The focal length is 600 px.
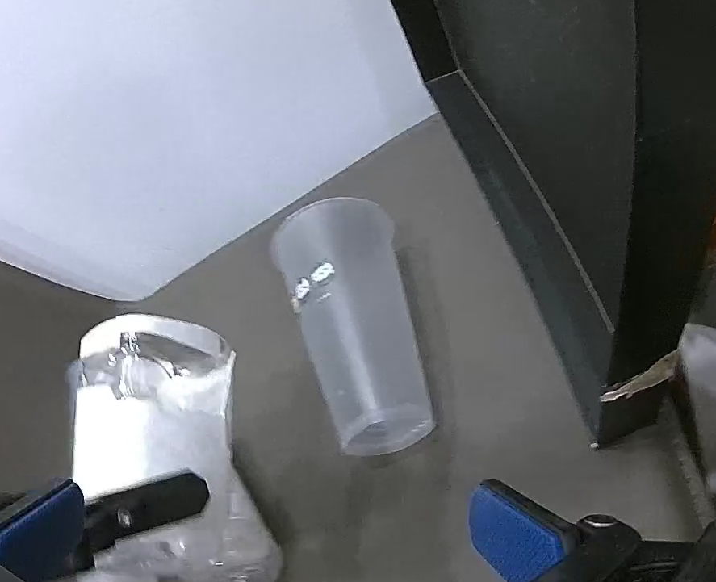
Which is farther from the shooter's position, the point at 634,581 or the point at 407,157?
the point at 407,157

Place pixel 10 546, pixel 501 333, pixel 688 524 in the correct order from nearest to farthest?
pixel 10 546
pixel 688 524
pixel 501 333

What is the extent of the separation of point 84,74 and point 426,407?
35.1 cm

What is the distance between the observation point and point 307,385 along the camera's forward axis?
0.45 metres

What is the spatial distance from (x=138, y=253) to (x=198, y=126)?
15.5 centimetres

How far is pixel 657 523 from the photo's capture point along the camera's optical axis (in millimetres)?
254

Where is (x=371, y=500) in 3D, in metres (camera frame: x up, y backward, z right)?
(-0.134, -0.370, 0.011)

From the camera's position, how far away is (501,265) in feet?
1.27

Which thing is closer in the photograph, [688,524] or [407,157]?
[688,524]

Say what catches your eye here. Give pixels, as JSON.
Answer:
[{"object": "frosted plastic cup", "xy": [355, 323]}]

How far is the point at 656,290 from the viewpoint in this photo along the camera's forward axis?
0.602 feet

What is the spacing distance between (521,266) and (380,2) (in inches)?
9.40

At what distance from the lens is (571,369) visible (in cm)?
31.2

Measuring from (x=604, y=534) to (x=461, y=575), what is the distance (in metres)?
0.26

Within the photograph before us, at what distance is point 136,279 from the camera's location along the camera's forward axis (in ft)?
1.90

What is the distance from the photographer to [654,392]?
248mm

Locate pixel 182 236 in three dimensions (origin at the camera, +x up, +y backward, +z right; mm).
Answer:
(54, -547, -163)

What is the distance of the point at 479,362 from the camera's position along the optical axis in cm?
36.1
